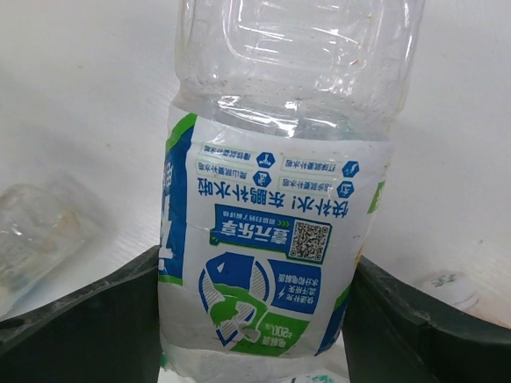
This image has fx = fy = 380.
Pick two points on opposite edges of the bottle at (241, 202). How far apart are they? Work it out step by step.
True span ≈ 5.6 cm
Opposite edges: (162, 195), (373, 216)
Span in the image = sqrt((373 - 162)^2 + (216 - 195)^2) = 212 px
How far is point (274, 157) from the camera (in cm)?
9.1
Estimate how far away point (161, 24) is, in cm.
29.8
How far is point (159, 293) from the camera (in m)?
0.109
